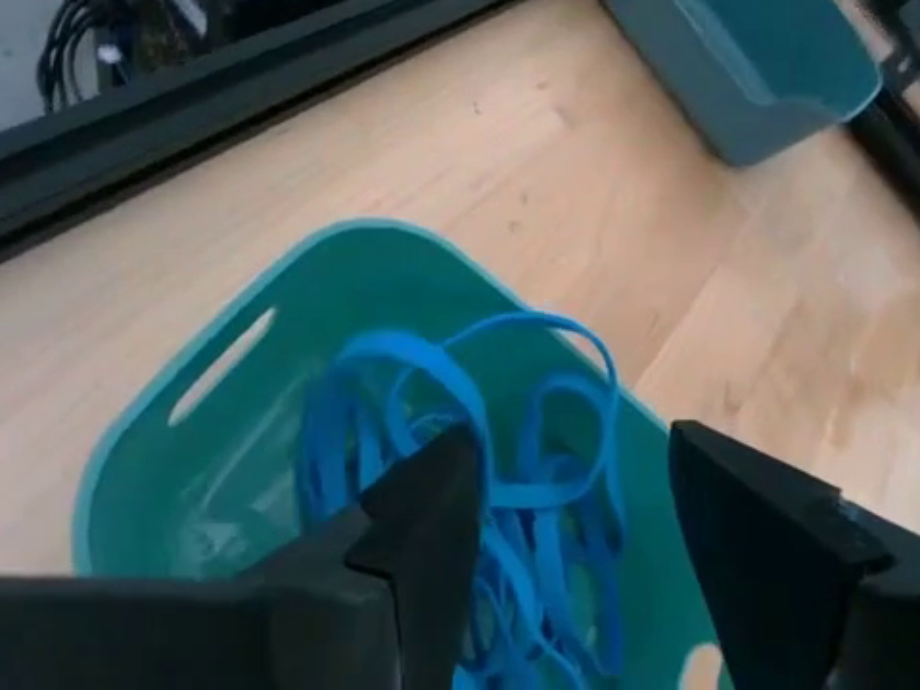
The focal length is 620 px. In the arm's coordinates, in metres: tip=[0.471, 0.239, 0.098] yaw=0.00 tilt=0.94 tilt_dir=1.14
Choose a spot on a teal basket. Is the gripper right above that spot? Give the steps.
Teal basket: at (183, 506)
Spot straight below the gripper: (395, 543)
Gap right in the image ≈ -0.058 m
Gap up in the image ≈ 0.002 m
Image right, in the arm's axes = (cos(yaw), sin(yaw)) = (cos(0.00), sin(0.00)) = (1.000, 0.000)
Image up, in the arm's axes = (-sin(yaw), cos(yaw)) = (0.000, 1.000)
Move = gap right × image right + gap up × image up = -0.058 × (1.000, 0.000) + 0.002 × (0.000, 1.000) = (-0.058, 0.002) m
Target = tip + move = (0.471, 0.239) + (-0.058, 0.002) = (0.413, 0.241) m
Length of the move = √((-0.058)² + 0.002²) = 0.058 m
Lined up (within 0.02 m)? 0.058 ≥ 0.02, so no
